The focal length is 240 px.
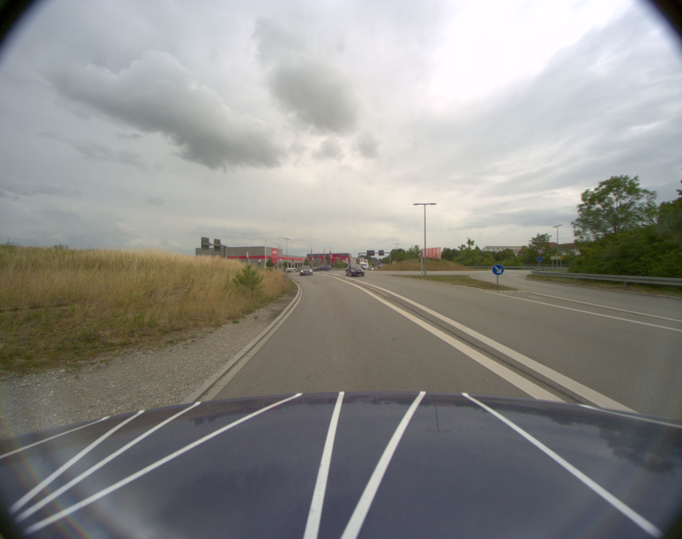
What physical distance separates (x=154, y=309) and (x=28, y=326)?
7.04ft

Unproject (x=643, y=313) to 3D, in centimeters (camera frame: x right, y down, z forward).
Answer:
(897, 122, 713)

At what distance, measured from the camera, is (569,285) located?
1614cm

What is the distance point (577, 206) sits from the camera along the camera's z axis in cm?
2290

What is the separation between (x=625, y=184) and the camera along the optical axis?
20.3 meters

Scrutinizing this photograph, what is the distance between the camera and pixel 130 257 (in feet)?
49.7

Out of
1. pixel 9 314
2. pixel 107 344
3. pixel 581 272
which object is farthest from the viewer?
pixel 581 272

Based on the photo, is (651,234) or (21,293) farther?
(651,234)

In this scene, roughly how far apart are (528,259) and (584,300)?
65.9m

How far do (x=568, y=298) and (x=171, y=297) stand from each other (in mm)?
15282

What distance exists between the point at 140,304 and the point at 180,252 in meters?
16.6

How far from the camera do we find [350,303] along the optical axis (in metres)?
11.0

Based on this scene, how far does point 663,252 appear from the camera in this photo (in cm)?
1240

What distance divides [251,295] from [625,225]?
2747cm

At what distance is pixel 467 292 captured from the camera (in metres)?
12.8

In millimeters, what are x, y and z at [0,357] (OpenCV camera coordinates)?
(-5026, 1257, 3522)

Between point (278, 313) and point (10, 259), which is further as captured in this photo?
point (10, 259)

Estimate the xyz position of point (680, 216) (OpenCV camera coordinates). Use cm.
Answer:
(1606, -263, 1138)

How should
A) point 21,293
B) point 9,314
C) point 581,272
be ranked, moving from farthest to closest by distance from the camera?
point 581,272 > point 21,293 > point 9,314

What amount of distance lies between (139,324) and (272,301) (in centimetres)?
595

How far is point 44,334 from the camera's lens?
4400 millimetres

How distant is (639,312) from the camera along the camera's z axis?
7293 mm
